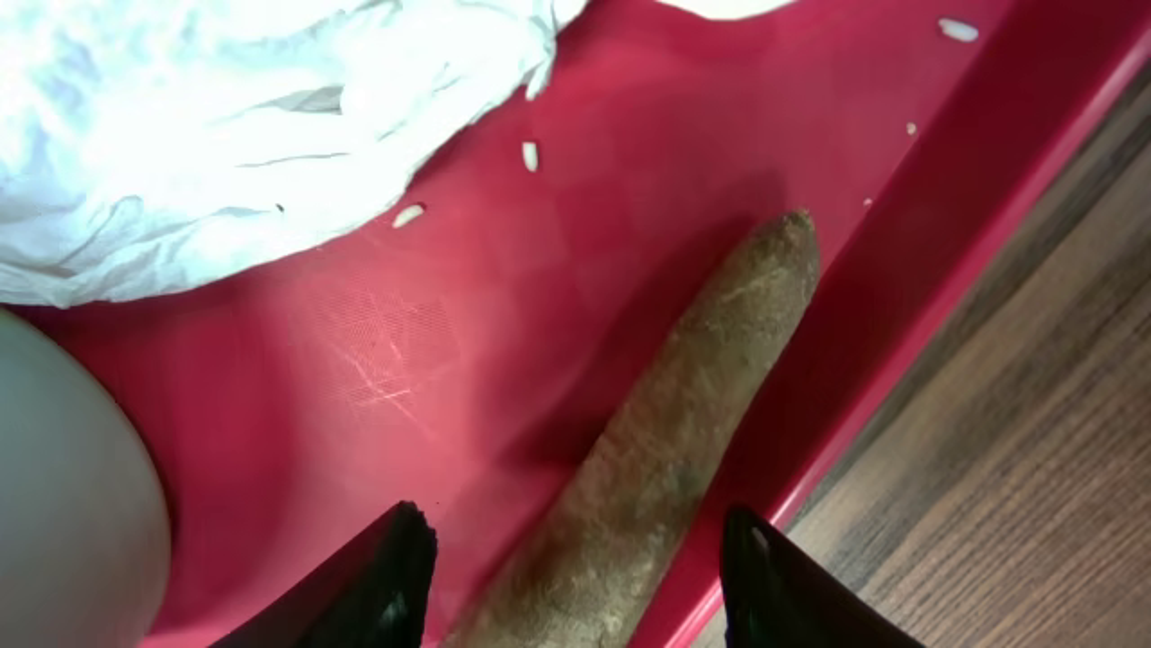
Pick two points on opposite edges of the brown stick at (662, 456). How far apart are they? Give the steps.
Real size ≈ 1.9 cm
Edge pixels: (611, 420), (706, 488)
Size in pixels = √((706 − 611)² + (488 − 420)²) = 117 px
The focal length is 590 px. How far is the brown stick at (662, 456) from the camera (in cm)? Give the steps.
Distance = focal length × real size ÷ size in pixels = 590 × 1.9 ÷ 117 = 9.6 cm
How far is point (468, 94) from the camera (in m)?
0.08
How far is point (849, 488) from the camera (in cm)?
12.0
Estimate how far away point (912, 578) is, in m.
0.13
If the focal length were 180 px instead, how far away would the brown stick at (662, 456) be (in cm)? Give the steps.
Distance = focal length × real size ÷ size in pixels = 180 × 1.9 ÷ 117 = 2.9 cm
